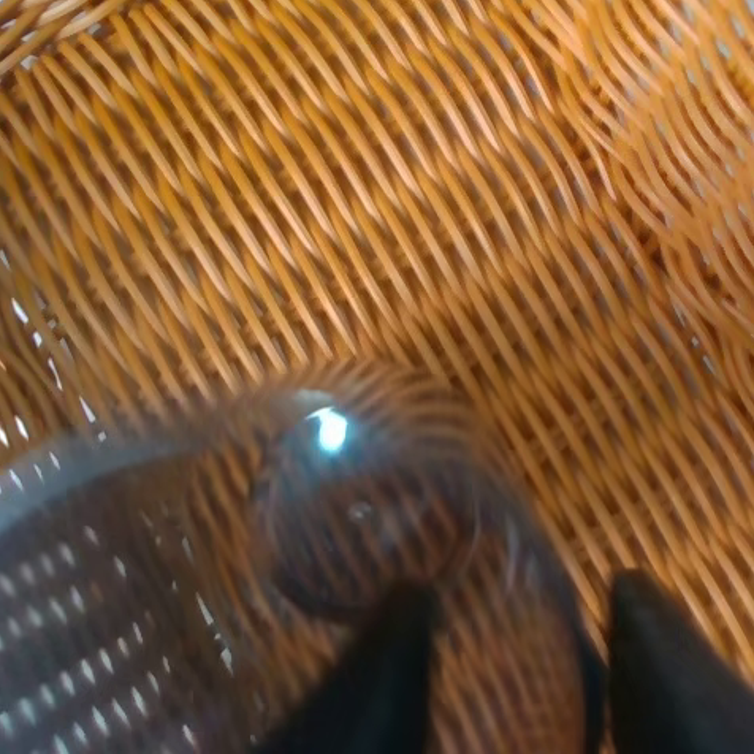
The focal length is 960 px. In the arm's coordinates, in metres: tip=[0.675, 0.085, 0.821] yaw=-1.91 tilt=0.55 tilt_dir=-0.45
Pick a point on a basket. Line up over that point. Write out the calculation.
Basket: at (667, 224)
Going straight down, the gripper lands at: (473, 578)
Gap right in the picture ≈ 0.040 m
Gap up in the picture ≈ 0.072 m
Picture right, in the arm's axes = (cos(yaw), sin(yaw)) = (cos(-1.91), sin(-1.91)) = (-0.333, -0.943)
Picture up, in the arm's axes = (-sin(yaw), cos(yaw)) = (0.943, -0.333)
Move = gap right × picture right + gap up × picture up = 0.040 × (-0.333, -0.943) + 0.072 × (0.943, -0.333) = (0.055, -0.062) m
Target = tip + move = (0.675, 0.085) + (0.055, -0.062) = (0.730, 0.023) m
Length of the move = √(0.055² + (-0.062)²) = 0.083 m
Lined up to begin with (within 0.02 m)? 0.083 ≥ 0.02, so no
